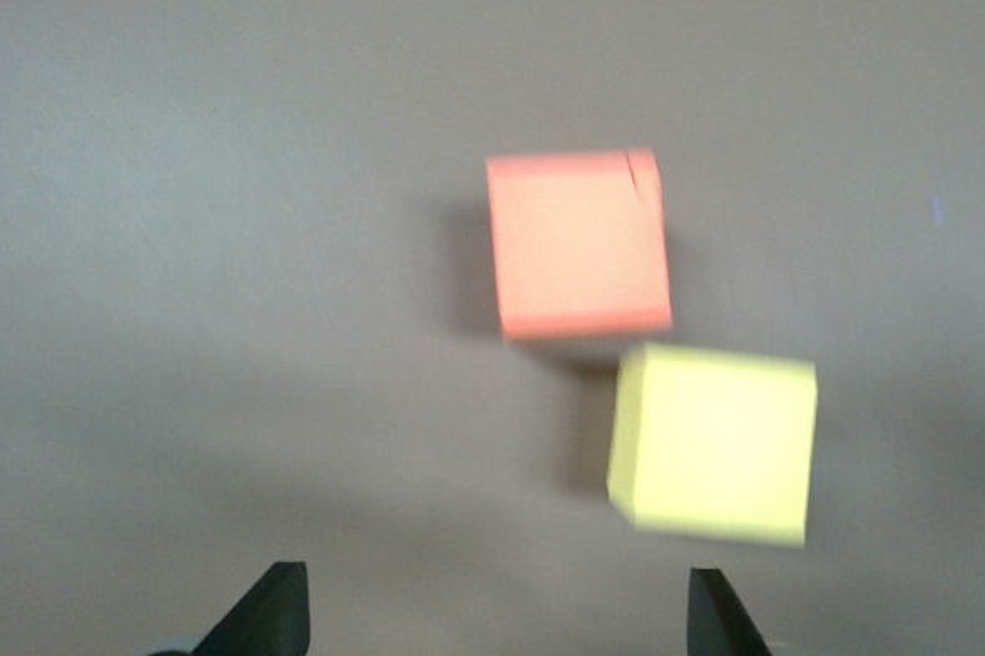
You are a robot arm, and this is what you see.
In a sideways sweep starting at the far right edge of the camera view, does the gripper line up with the yellow block at 711,427 after or before its current spot? Answer: Before.
Hooking the yellow block at 711,427 and towing it rightward across the picture would take it which way, toward the centre or away from the centre? Answer: Away from the centre.
To drag a selection box from the center of the yellow block at 711,427 to the center of the orange block at 577,226 in top-origin pixel coordinates, would the y displacement be positive or negative? Answer: Negative.
